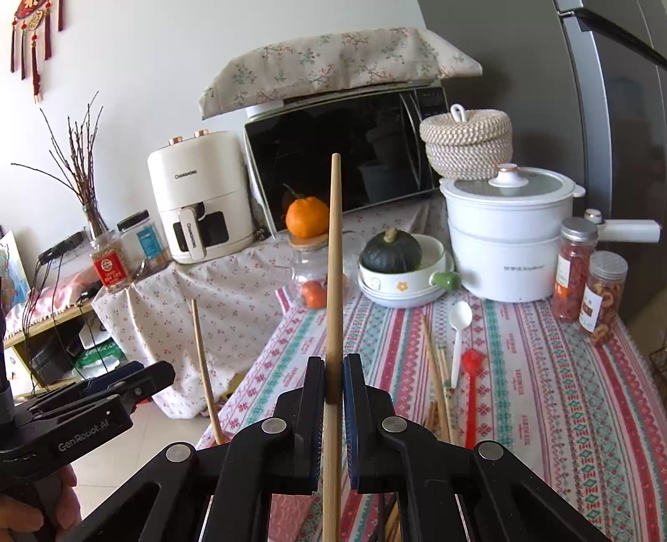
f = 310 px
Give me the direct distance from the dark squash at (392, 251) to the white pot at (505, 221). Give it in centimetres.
Close to 19.1 centimetres.
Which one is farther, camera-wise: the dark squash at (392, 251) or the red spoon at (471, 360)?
The dark squash lies farther out.
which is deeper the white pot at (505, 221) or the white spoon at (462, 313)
The white spoon lies farther out.
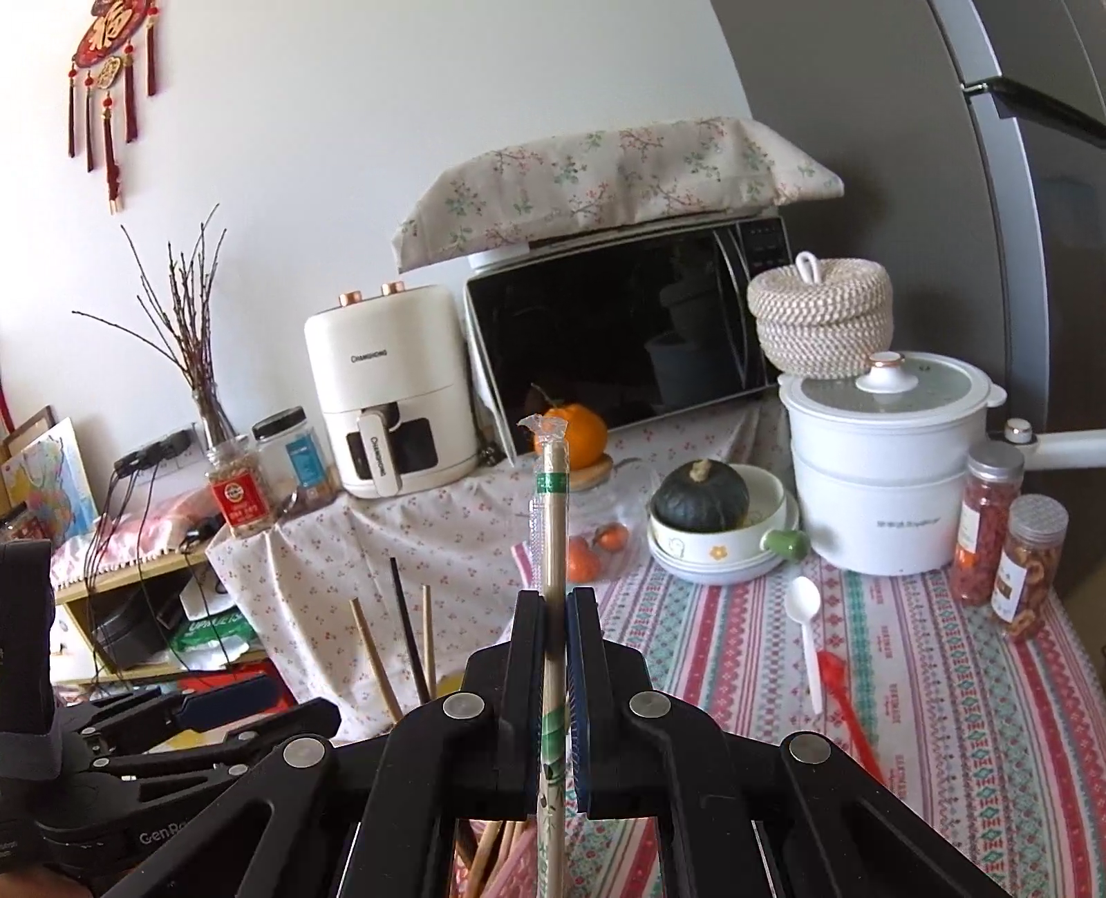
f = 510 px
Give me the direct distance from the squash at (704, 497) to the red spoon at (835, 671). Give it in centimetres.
Close to 22.3 centimetres.
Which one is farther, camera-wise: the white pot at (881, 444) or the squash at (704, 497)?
The squash lies farther out.
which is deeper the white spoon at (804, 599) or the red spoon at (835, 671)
The white spoon lies farther out.
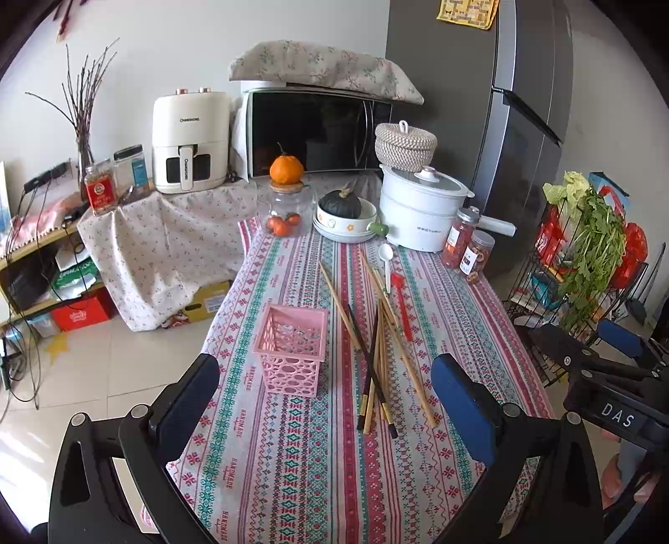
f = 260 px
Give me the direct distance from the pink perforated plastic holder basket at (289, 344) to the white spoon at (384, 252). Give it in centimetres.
Close to 35.4 centimetres.
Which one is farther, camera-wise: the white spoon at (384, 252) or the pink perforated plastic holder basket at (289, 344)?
The white spoon lies farther out.
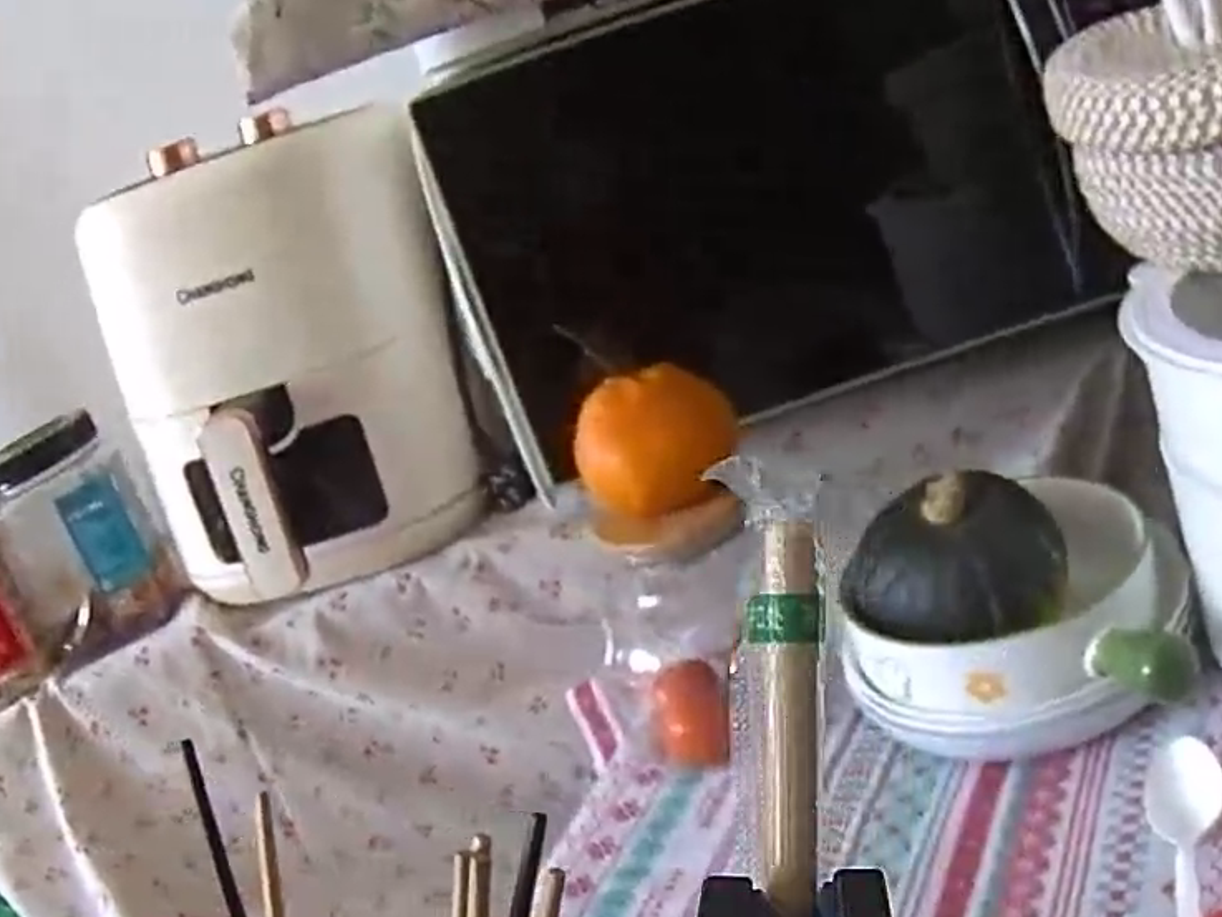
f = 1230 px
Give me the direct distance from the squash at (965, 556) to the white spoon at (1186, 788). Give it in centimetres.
Close to 14.4 centimetres.
